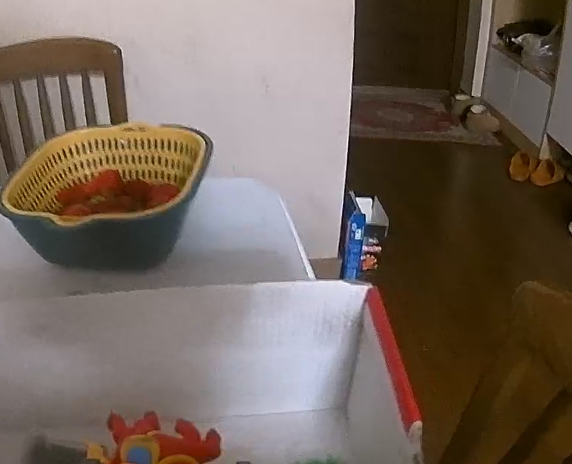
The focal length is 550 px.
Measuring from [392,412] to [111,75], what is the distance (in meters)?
1.04

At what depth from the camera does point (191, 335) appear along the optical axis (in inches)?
12.09

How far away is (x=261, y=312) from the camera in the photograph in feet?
1.00

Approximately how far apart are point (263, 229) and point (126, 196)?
0.440ft

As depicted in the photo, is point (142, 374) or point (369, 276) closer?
point (142, 374)

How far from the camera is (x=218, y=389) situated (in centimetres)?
33.4

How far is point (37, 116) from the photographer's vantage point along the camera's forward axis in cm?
120.2

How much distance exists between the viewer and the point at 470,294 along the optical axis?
5.539 feet

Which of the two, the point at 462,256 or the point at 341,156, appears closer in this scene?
the point at 341,156

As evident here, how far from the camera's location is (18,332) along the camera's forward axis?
0.28 m

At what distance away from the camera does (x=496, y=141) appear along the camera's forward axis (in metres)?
2.70

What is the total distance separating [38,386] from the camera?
0.31 metres

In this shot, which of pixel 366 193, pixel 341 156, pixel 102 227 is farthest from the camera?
pixel 366 193

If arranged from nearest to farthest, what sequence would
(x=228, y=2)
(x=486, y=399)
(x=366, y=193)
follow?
1. (x=486, y=399)
2. (x=228, y=2)
3. (x=366, y=193)

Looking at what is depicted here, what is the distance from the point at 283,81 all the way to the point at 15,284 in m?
0.97

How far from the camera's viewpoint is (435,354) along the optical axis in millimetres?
1460

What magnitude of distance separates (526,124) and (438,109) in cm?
51.5

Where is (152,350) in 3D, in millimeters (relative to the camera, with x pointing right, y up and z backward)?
(-77, -68, -308)

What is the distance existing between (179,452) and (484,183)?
235.9 cm

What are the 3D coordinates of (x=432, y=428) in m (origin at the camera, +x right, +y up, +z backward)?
(0.371, -0.455, -1.256)

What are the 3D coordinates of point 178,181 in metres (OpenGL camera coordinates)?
(-0.107, 0.053, -0.552)

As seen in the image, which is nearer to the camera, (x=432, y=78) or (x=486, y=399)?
(x=486, y=399)

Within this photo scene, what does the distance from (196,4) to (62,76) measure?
341 mm
